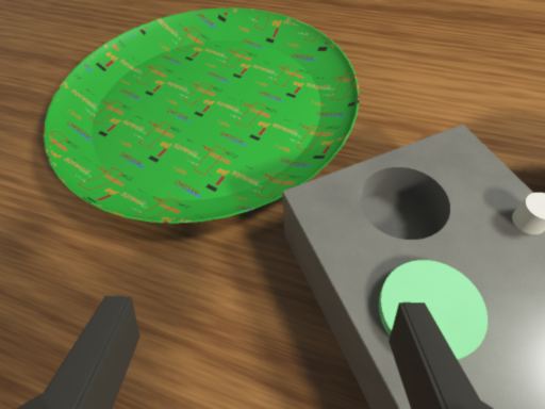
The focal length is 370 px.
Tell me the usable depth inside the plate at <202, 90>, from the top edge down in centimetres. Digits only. 1.8
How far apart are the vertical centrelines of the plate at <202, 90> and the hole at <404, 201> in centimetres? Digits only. 19.6
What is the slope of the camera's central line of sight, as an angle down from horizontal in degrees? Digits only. 56
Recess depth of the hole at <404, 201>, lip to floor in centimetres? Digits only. 2.5
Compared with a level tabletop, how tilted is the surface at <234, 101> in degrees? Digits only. 0
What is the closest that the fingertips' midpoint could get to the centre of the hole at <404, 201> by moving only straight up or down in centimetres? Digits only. 11.0
